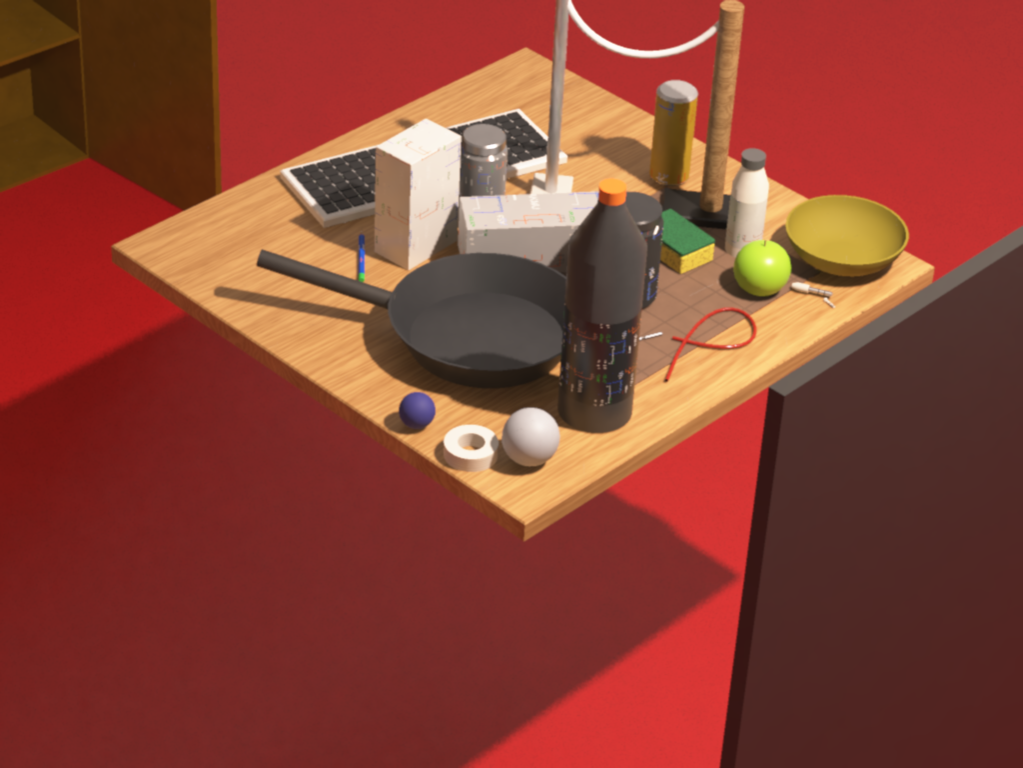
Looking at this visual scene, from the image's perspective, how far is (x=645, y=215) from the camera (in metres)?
3.192

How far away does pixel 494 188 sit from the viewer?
3.344m

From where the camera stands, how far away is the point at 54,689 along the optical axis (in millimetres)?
3807

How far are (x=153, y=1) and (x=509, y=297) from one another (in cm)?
154.5

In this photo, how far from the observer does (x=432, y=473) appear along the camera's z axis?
3026 mm

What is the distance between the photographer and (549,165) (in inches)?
134.39

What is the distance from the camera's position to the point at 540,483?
9.819 ft

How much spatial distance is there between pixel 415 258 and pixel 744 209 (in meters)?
0.416

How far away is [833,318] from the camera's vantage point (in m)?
3.271

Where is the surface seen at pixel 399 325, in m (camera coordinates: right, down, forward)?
(-0.134, -0.070, 3.169)

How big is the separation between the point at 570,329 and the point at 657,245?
26.3cm

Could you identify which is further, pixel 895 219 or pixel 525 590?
pixel 525 590

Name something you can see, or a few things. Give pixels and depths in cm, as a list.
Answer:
- can (673, 133): 343.4 cm
- ball (417, 410): 303.2 cm

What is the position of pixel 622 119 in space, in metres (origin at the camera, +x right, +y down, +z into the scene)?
(0.152, -0.360, 3.619)

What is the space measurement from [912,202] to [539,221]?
179.1 centimetres

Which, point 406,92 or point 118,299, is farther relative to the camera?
point 406,92

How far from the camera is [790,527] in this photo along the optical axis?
266.2 cm
